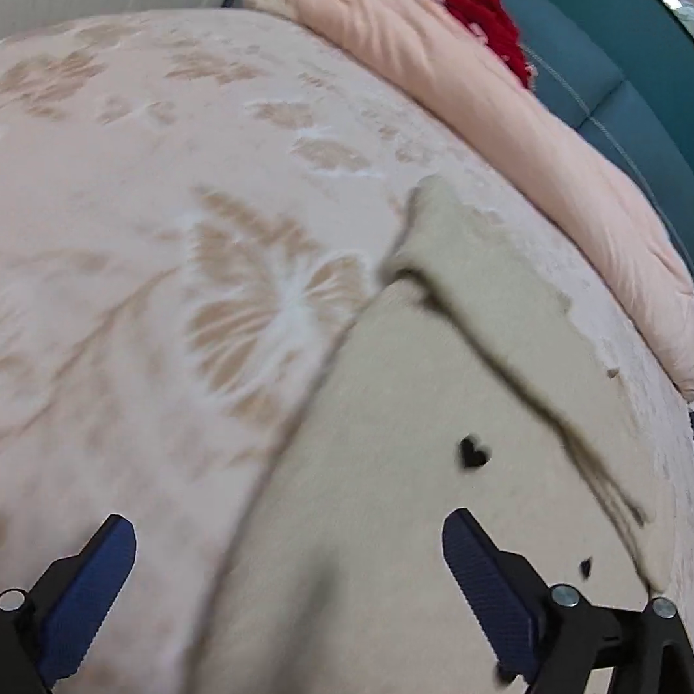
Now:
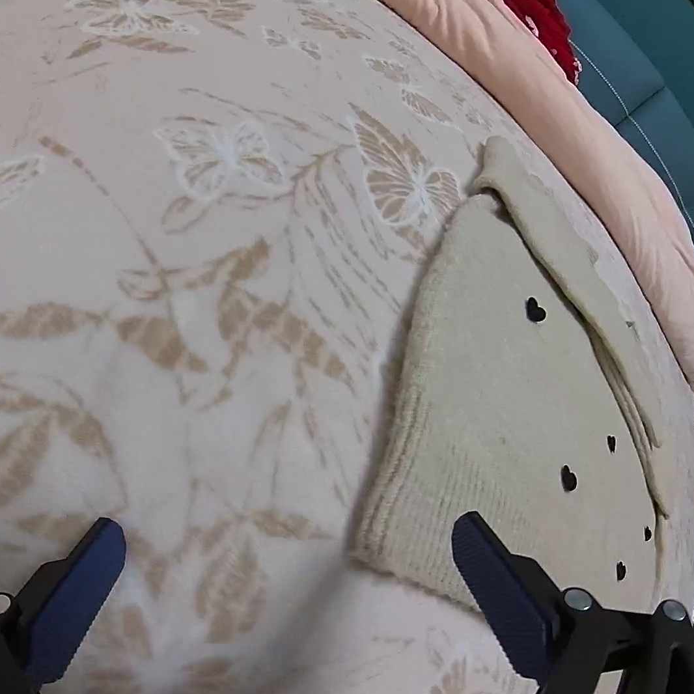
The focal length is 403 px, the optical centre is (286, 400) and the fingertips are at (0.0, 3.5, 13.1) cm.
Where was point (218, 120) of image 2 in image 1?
out of view
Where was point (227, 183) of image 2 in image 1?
out of view
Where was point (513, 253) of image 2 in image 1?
[440, 367]
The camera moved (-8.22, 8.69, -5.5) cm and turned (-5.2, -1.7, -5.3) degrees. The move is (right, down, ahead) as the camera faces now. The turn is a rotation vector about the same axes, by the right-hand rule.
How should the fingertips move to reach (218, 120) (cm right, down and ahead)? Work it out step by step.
Same point in image 1: out of view, so can't triangulate
Depth ≈ 17.4 cm
Right of the camera ≈ -3.6 cm
Down from the camera ≈ -14.9 cm
From the fingertips = (right, down, depth) - fingertips = (-3.6, -14.9, 17.4) - (0.0, 3.5, 13.1) = (-3.6, -18.4, 4.3) cm
Between the fingers? no
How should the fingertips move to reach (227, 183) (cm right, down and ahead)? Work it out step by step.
Same point in image 1: out of view, so can't triangulate
Depth ≈ 16.3 cm
Right of the camera ≈ -2.7 cm
Down from the camera ≈ -9.9 cm
From the fingertips = (right, down, depth) - fingertips = (-2.7, -9.9, 16.3) - (0.0, 3.5, 13.1) = (-2.7, -13.4, 3.2) cm
Between the fingers? no
